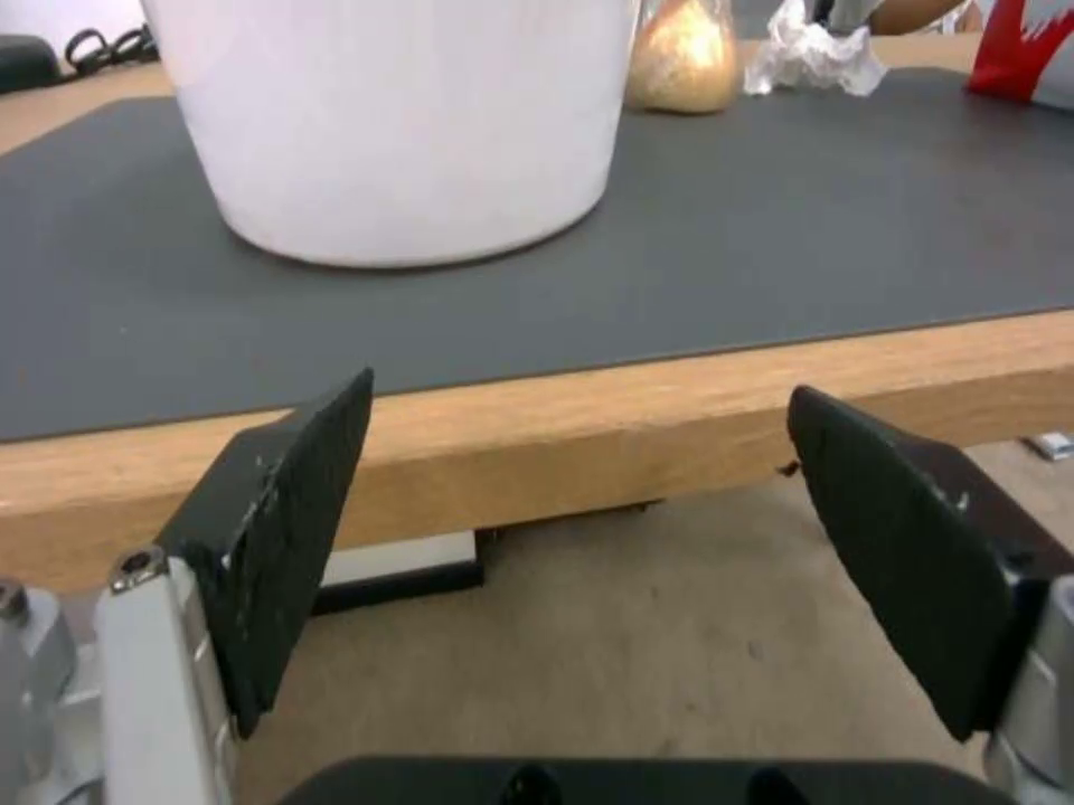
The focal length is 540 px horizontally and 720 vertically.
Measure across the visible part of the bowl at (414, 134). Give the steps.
True span: about 17.1 cm
Edges: (189, 134), (615, 134)
Span in the image = 615 - 189 = 426 px
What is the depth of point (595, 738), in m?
0.89
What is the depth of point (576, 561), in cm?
116.2
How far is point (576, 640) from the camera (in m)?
1.02
